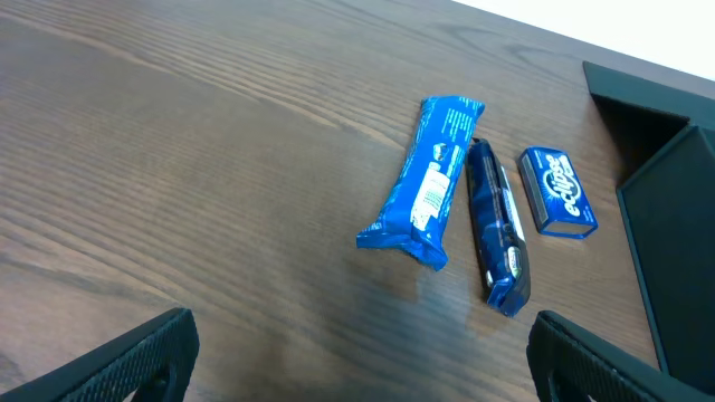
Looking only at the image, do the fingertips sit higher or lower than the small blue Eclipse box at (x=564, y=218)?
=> In the image, the fingertips appear lower than the small blue Eclipse box at (x=564, y=218).
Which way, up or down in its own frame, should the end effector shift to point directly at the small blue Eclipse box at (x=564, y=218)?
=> The gripper should go down.
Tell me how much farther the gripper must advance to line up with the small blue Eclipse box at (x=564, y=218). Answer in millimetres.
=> Approx. 162 mm.
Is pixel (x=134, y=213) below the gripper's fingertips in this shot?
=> No.
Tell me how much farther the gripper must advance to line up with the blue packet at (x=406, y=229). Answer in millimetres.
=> Approx. 117 mm.
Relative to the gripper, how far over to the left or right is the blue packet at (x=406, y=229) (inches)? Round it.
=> Something like 1 in to the right.
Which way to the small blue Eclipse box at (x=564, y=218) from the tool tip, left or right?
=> I'm going with right.
